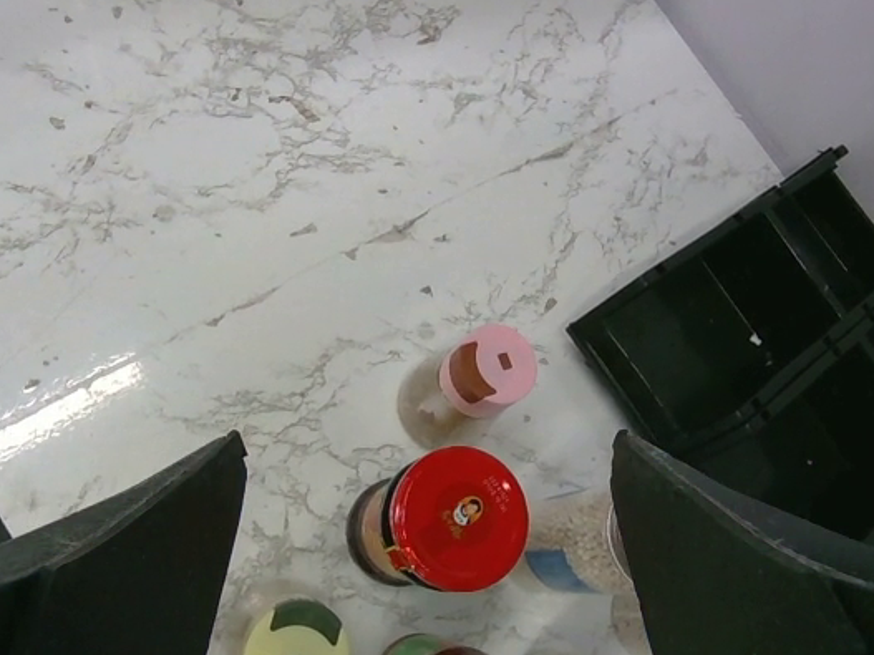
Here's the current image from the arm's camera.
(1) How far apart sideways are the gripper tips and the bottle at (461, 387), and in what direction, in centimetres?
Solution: From here, 1.8 centimetres right.
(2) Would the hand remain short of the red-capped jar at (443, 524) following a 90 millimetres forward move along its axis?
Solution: No
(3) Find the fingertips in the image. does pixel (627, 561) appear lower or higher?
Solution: Pixel (627, 561) is lower in the image.
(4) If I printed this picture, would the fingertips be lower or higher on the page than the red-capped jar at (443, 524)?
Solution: In the picture, the fingertips appear higher than the red-capped jar at (443, 524).
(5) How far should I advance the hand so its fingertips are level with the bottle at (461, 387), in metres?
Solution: Approx. 0.142 metres.
